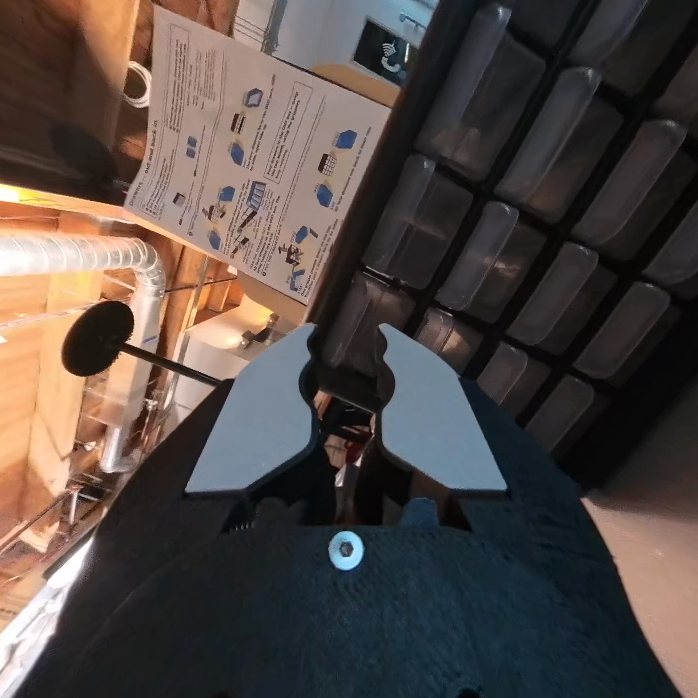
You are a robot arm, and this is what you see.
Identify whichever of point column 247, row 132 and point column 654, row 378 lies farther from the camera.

point column 247, row 132

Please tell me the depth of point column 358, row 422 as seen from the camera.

2266mm

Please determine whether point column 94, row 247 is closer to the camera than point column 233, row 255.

no

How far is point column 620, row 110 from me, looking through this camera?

137mm

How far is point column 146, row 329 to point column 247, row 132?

3448mm

